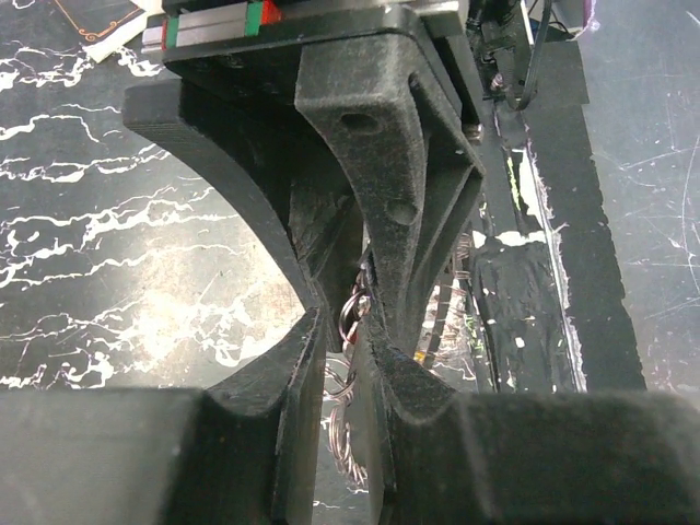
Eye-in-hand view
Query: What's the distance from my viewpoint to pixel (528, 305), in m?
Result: 0.365 m
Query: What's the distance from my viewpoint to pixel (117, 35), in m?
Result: 0.407 m
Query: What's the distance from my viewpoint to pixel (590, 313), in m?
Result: 0.358 m
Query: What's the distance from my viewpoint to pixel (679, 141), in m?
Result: 0.379 m
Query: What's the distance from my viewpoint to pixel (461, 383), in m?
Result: 0.355 m
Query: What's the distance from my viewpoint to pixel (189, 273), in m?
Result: 0.379 m
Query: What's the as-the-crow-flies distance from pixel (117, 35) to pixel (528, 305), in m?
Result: 0.456 m
